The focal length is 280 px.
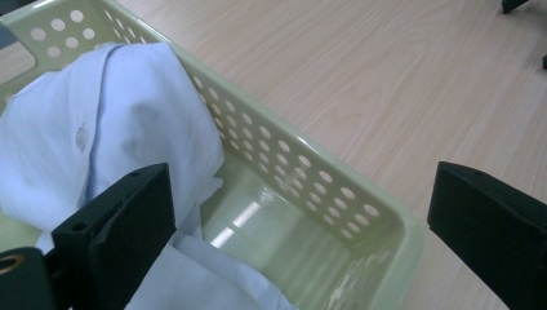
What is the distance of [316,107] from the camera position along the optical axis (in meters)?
0.268

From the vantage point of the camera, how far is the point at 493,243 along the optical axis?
0.069m

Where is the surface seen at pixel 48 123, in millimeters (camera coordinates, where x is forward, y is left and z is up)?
(172, 139, 19)

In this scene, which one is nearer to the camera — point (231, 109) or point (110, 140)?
point (110, 140)

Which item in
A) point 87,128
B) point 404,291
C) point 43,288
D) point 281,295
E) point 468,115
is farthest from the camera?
point 468,115

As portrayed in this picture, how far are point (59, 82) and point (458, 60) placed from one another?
1.212ft

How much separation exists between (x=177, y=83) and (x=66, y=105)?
6.6cm

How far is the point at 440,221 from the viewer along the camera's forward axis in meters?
0.087

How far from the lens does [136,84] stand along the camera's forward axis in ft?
0.510

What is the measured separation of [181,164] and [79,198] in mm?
54

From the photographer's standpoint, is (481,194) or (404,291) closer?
(481,194)

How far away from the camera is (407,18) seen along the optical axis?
1.115 feet

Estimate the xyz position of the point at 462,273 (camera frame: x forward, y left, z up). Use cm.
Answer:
(20.1, -13.8, -8.6)

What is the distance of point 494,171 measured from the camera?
0.242 metres

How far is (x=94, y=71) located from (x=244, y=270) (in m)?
0.148

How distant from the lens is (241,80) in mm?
281

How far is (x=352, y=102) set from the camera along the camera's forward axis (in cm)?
27.3

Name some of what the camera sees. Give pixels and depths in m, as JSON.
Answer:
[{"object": "basket wall", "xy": [310, 160], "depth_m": 0.158}, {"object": "cloth", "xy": [110, 122], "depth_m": 0.143}]
